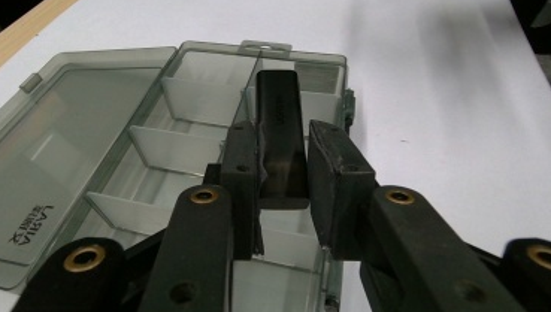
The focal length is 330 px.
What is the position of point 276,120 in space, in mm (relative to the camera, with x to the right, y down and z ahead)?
(0, -12, 104)

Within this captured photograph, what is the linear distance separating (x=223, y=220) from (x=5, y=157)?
252 millimetres

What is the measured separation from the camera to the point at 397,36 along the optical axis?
0.328 meters

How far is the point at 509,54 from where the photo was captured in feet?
1.009

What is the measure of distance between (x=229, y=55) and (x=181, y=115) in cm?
6.0

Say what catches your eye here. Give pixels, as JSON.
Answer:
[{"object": "clear organizer box", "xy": [191, 129]}]

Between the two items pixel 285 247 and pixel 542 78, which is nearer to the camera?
pixel 285 247

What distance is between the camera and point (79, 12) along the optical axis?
368mm

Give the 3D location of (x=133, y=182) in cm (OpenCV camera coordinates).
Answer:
(-9.7, 1.8, 21.8)

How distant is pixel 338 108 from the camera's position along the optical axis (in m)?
0.208

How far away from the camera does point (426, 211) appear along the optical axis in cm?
7.0

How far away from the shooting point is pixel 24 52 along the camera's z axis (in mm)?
317

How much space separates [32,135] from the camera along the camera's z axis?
0.801 feet

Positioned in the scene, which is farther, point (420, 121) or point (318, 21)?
point (318, 21)

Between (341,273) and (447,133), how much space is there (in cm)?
15.2

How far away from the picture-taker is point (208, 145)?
0.193 meters

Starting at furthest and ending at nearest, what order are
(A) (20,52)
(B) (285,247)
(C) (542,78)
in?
(A) (20,52) → (C) (542,78) → (B) (285,247)

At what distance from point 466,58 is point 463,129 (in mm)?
94
